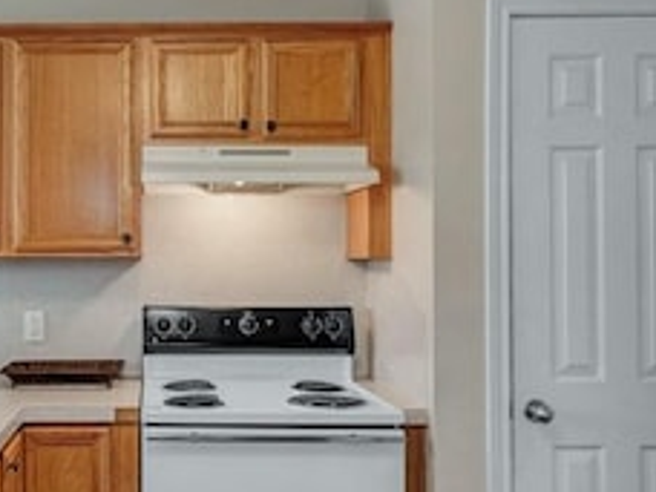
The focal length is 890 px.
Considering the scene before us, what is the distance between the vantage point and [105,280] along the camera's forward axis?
128 inches

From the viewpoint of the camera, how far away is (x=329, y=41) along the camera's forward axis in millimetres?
3105

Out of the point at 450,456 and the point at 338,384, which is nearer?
the point at 450,456

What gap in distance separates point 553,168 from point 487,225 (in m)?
0.24

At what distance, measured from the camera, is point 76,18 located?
10.6ft

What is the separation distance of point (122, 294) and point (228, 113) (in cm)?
80

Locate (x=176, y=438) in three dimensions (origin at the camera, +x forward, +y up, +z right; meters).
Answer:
(2.53, -0.56, -0.44)

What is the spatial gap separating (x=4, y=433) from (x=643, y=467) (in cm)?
177

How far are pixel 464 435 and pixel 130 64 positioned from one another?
1586mm

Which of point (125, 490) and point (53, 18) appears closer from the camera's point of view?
point (125, 490)

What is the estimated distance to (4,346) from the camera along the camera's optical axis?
10.4 feet

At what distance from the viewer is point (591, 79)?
2723 millimetres

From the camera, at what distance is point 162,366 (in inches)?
125

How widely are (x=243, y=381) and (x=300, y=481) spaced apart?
68 cm

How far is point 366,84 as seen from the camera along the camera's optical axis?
3.12 meters

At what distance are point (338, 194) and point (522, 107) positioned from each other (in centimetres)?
93

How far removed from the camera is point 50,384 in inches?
116

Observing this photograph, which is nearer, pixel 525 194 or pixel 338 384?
pixel 525 194

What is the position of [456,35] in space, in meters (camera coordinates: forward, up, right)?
(2.67, 0.59, 0.33)

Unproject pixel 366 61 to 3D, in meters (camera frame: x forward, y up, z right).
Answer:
(3.13, 0.62, 0.11)

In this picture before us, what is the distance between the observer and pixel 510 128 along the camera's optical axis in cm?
268
